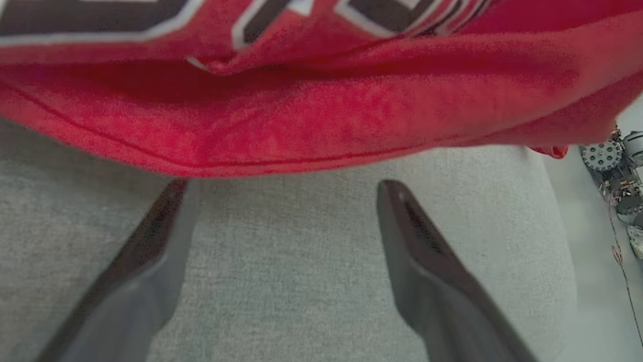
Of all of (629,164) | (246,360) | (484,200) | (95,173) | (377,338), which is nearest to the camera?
(95,173)

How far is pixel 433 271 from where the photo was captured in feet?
0.26

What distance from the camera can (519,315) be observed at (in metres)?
0.33

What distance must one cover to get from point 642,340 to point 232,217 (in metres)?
2.61

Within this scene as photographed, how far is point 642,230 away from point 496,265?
9.460ft

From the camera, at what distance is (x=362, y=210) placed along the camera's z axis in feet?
0.64

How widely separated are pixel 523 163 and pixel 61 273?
15.03 inches

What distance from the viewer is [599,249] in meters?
2.22

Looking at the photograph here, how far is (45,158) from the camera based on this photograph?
0.328 feet

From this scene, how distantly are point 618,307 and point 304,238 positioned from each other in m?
2.38

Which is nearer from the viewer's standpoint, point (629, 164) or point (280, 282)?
point (280, 282)

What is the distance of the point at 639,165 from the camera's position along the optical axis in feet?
8.69

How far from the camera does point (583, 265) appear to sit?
76.49 inches

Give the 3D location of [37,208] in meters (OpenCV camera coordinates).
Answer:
(-0.067, 0.007, 0.098)

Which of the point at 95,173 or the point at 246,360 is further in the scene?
the point at 246,360

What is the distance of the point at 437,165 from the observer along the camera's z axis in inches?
10.30

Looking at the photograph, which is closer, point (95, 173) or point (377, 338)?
point (95, 173)

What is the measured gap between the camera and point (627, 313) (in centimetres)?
215.9

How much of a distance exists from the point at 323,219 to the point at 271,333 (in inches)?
1.85

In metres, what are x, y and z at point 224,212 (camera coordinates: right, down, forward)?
(-0.030, 0.010, 0.139)

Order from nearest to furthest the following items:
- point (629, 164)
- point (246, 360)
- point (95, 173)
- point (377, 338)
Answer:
point (95, 173) < point (246, 360) < point (377, 338) < point (629, 164)

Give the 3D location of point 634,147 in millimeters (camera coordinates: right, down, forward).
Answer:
(1719, -185, 2622)

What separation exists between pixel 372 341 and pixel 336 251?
0.05 m
